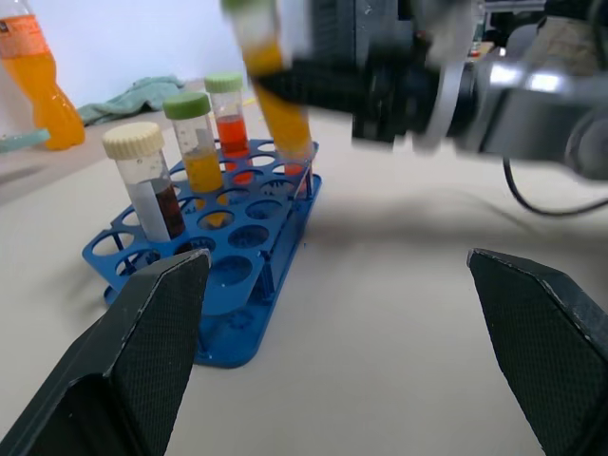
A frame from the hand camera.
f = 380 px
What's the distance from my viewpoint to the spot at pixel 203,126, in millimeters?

283

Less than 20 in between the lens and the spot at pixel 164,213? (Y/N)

Y

